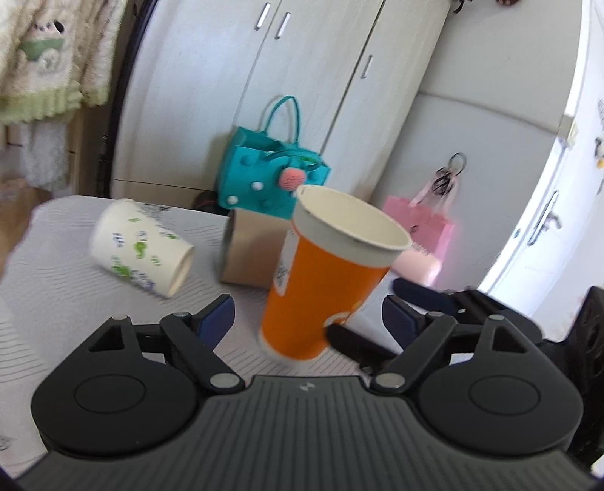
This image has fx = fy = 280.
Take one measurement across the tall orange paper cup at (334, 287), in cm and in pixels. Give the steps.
Real size ≈ 12.9 cm
Endpoints: (316, 356), (359, 199)
Apparent size = √((359 - 316)² + (356 - 199)²) = 163 px
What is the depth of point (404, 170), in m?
1.13
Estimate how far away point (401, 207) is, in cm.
99.9
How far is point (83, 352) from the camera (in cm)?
5.9
